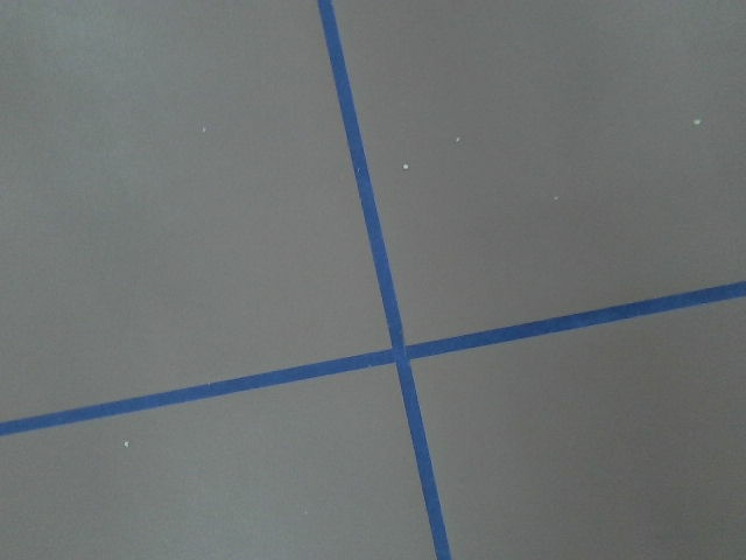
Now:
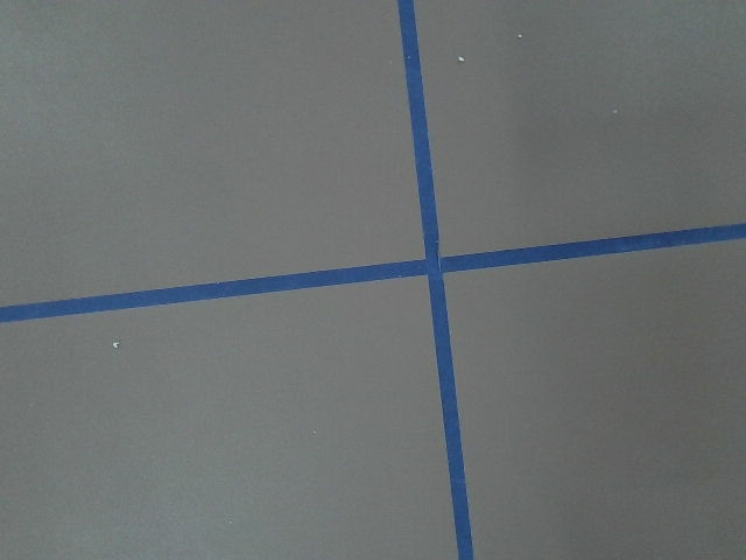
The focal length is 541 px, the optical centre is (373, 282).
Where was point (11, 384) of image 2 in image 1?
[40, 485]
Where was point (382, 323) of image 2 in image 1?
[358, 411]
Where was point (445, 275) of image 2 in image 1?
[412, 362]
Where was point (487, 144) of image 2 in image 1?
[439, 239]
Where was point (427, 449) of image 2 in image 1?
[410, 526]
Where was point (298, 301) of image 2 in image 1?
[281, 396]
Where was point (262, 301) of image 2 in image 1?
[249, 398]
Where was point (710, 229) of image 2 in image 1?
[661, 299]
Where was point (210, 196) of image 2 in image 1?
[196, 308]
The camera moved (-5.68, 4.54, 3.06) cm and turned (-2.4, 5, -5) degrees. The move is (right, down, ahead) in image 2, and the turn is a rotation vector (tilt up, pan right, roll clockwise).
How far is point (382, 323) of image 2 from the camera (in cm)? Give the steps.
Match in image 1: (358, 411)
Lens distortion: small
Without the rotation = (358, 411) rotated by (2.4, -5, 5) degrees = (301, 384)
Parallax in x = 301 − 382 = -81 px
Pixels from centre = 301 − 373 = -72 px
Depth = (focal length × move right − pixels from centre × move ahead) / parallax = (541 × (-5.68) − (-72) × 3.06) / (-81) = (-3072.88 − (-220.32)) / (-81) = -2852.56 / (-81) = 35.2 cm
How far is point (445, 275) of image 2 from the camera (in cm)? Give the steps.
Match in image 1: (412, 362)
Lens distortion: small
Without the rotation = (412, 362) rotated by (2.4, -5, 5) degrees = (359, 340)
Parallax in x = 359 − 445 = -86 px
Pixels from centre = 359 − 373 = -14 px
Depth = (focal length × move right − pixels from centre × move ahead) / parallax = (541 × (-5.68) − (-14) × 3.06) / (-86) = (-3072.88 − (-42.84)) / (-86) = -3030.04 / (-86) = 35.2 cm
